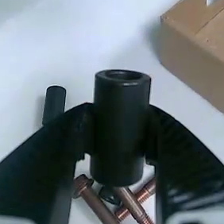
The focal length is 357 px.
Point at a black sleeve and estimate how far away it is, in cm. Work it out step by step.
Location: (122, 124)
Opposite edges: (114, 188), (125, 70)
Span in pixels = √((125 − 114)² + (188 − 70)²) = 119 px
Actual span ≈ 4.4 cm
Distance from the camera = focal length × actual span / span in pixels = 357 × 4.4 / 119 = 13.2 cm
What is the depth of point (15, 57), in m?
0.34
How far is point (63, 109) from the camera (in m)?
0.31
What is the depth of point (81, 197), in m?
0.27
